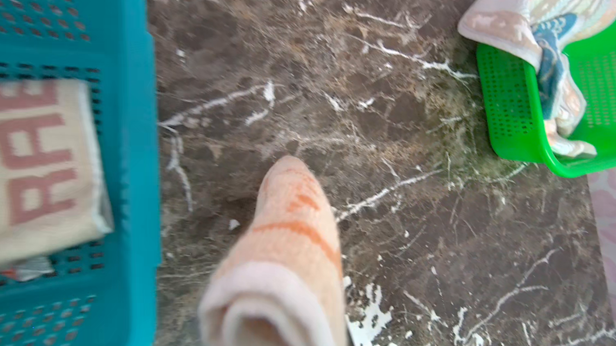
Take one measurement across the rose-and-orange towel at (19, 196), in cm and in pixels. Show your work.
Actual size ~ 12.6 cm
Edge pixels: (14, 82), (23, 259)
Apparent size = sqrt((23 - 14)**2 + (259 - 82)**2) = 177 px
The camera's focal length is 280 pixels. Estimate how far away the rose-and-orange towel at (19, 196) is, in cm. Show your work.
Distance = focal length * actual size / apparent size = 280 * 12.6 / 177 = 19.9 cm
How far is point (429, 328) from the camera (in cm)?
37.5
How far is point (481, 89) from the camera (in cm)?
47.4
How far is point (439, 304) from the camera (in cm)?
38.7
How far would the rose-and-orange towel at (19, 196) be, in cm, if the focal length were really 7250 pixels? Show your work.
Distance = focal length * actual size / apparent size = 7250 * 12.6 / 177 = 516.1 cm
